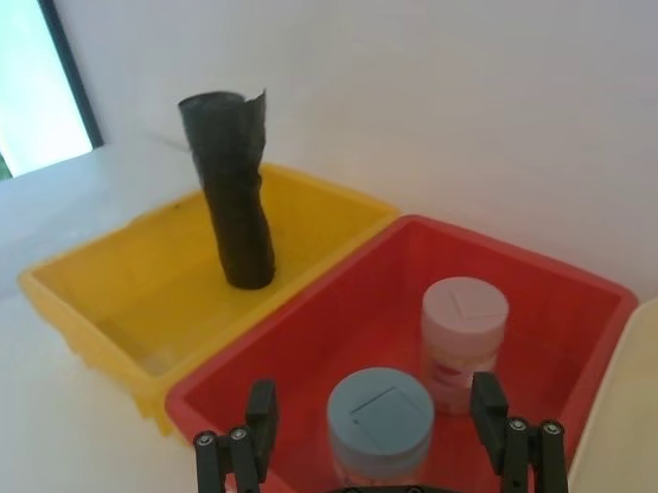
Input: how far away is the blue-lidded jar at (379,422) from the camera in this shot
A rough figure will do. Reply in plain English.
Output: Looking through the camera, the blue-lidded jar at (379,422) is about 22 centimeters away.
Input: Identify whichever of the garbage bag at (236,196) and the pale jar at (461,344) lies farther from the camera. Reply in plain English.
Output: Ranking the garbage bag at (236,196) and the pale jar at (461,344) by depth, the farther comes out as the garbage bag.
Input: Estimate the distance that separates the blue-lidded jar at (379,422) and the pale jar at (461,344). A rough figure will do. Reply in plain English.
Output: Between the blue-lidded jar at (379,422) and the pale jar at (461,344), the distance is 8 centimeters.
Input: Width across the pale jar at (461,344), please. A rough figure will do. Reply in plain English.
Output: The breadth of the pale jar at (461,344) is about 5 centimeters.
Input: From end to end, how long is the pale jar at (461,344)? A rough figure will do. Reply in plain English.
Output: The longest visible dimension of the pale jar at (461,344) is 9 centimeters.
